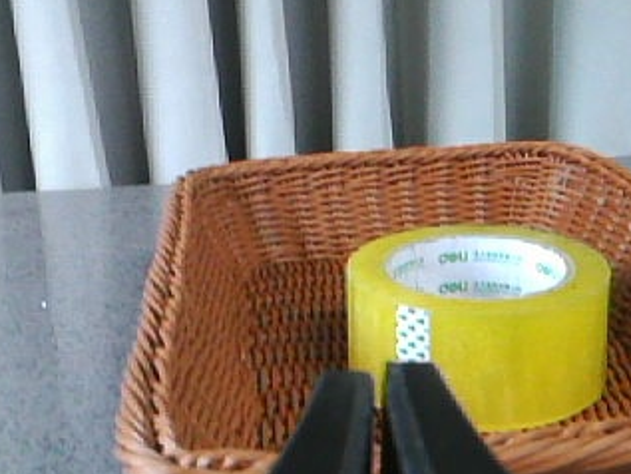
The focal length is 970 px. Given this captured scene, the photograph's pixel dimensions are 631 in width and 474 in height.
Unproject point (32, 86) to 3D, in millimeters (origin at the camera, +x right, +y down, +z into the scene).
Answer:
(-210, -113, 746)

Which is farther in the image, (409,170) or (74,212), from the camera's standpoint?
(74,212)

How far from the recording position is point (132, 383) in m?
0.305

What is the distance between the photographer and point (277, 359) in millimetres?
441

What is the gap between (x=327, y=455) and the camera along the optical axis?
94 mm

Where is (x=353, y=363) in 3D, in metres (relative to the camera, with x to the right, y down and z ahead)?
(0.016, 0.053, 0.409)

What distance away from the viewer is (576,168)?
544 mm

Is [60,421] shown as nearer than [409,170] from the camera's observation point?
Yes

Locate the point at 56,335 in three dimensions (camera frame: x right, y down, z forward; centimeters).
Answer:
(-12.9, 4.9, 50.8)

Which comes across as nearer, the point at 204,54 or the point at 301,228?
the point at 301,228

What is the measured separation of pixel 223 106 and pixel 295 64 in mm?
66

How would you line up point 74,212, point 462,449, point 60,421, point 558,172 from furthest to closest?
point 74,212 → point 558,172 → point 60,421 → point 462,449

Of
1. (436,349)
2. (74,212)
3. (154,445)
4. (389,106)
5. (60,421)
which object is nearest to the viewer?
(154,445)

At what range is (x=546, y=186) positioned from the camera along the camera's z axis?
1.843 ft

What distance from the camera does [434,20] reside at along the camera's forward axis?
2.438ft

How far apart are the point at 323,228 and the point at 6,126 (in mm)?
339

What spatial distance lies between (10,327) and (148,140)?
0.951 feet

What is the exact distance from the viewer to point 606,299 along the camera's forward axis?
0.380 m

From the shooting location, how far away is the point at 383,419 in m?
0.111

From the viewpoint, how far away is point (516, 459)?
0.251 m

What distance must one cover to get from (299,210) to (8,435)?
20.8cm

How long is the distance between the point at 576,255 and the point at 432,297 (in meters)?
0.078

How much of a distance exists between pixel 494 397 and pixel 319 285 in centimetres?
17.0
